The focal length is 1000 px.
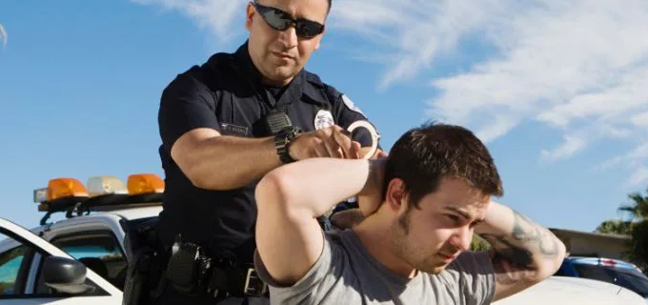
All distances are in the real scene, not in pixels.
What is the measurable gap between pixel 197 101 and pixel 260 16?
0.32 metres

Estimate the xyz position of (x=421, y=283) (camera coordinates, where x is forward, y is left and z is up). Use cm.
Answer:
(251, -24, -33)

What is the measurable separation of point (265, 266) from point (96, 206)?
175 inches

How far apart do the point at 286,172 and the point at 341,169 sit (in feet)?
0.47

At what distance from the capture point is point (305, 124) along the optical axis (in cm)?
319

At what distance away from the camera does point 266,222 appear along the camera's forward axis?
2.22 m

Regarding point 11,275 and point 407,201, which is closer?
point 407,201

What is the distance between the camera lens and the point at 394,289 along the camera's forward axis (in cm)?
241

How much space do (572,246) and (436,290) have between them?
42.0 metres

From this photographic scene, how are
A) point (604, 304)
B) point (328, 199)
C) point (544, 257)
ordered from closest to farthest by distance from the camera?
point (328, 199), point (544, 257), point (604, 304)

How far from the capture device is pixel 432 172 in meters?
2.35

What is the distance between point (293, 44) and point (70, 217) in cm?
343

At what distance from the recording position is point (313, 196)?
223 centimetres

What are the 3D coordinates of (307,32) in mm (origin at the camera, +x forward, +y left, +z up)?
(2985, 50, 356)

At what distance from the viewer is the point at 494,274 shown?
2777 mm

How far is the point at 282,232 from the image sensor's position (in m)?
2.20

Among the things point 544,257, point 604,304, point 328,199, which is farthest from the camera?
point 604,304

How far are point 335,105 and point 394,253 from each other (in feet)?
3.29

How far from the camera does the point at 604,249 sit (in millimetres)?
44712

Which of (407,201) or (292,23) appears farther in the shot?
(292,23)

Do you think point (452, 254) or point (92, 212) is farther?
point (92, 212)

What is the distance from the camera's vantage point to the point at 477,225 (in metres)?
2.62

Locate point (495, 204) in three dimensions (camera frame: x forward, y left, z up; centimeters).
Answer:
(274, -46, -14)
